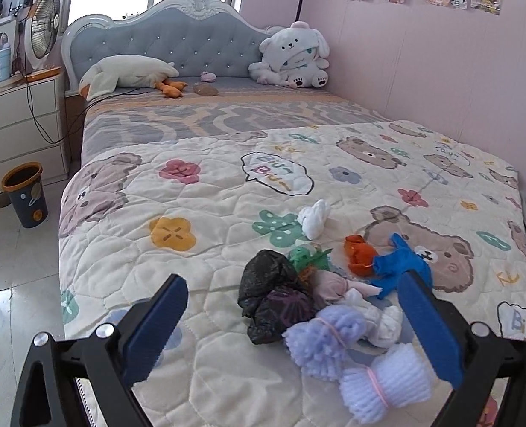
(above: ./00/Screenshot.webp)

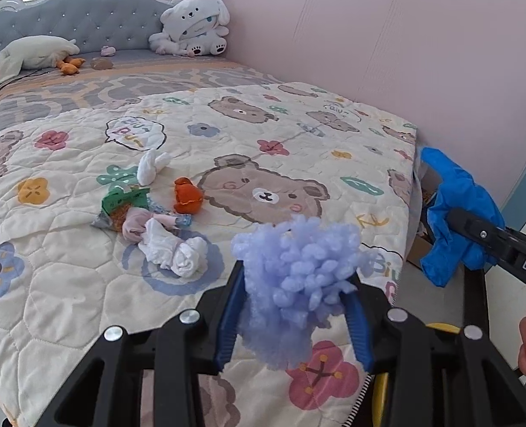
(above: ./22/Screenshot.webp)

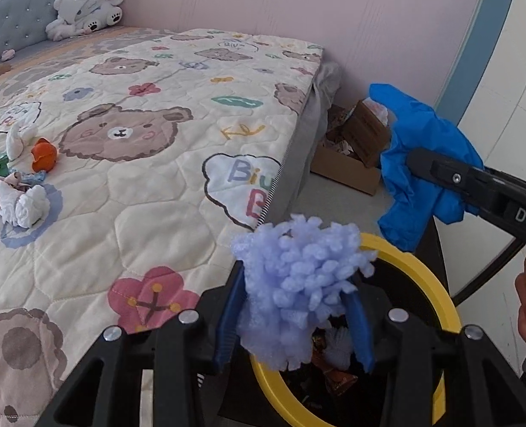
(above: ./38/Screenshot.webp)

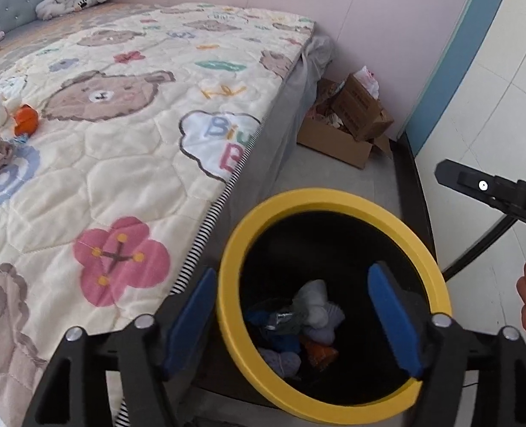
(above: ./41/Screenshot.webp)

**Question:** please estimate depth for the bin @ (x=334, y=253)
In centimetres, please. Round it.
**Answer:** around 38cm

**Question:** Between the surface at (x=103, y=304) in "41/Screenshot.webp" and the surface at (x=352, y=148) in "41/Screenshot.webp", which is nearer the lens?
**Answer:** the surface at (x=103, y=304) in "41/Screenshot.webp"

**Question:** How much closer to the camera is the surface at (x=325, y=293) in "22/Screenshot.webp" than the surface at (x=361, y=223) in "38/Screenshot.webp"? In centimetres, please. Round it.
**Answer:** 111cm

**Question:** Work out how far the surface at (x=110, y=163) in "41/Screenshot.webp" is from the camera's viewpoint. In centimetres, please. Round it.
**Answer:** around 25cm

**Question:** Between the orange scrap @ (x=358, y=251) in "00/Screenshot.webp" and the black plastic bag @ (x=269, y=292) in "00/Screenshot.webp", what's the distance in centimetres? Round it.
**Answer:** around 16cm

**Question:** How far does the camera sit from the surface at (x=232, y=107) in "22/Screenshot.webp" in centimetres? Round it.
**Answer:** around 83cm

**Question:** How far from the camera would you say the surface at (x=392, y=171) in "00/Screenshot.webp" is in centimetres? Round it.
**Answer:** around 68cm

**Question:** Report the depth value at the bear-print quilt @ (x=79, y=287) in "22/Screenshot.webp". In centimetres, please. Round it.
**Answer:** around 22cm

